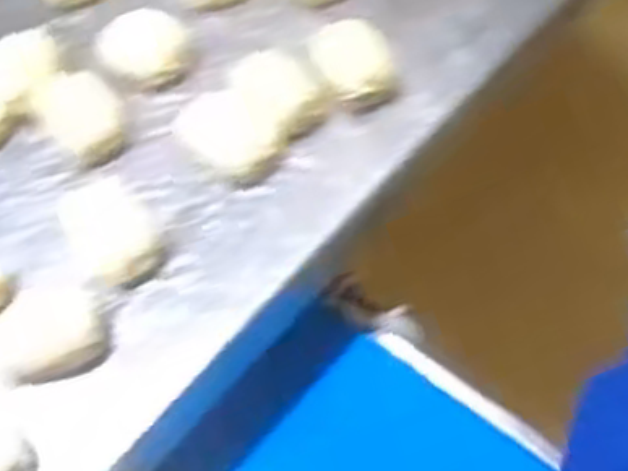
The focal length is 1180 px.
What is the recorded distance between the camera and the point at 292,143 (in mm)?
752

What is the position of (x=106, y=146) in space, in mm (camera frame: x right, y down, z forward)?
(-129, -56, 756)

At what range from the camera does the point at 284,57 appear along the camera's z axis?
0.77 metres

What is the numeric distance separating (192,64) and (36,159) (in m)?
0.12

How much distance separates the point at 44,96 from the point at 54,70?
0.03 m

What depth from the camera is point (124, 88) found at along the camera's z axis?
0.78m

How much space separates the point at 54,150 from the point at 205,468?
0.22m

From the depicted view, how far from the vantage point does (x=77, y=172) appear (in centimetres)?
74.7

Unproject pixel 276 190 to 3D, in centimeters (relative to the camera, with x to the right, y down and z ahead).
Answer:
(-2.3, -2.9, 75.1)

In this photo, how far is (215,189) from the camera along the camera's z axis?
73.7 centimetres

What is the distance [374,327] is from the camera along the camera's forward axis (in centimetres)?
79.7

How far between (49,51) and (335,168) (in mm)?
202

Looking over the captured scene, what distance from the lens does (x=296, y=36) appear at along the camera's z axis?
30.87 inches

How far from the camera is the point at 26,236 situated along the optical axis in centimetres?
74.0

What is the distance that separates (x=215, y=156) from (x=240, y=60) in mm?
84

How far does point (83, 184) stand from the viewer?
2.407 feet

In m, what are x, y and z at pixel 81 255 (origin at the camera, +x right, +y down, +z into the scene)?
(-0.139, 0.012, 0.733)

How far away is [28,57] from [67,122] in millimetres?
65
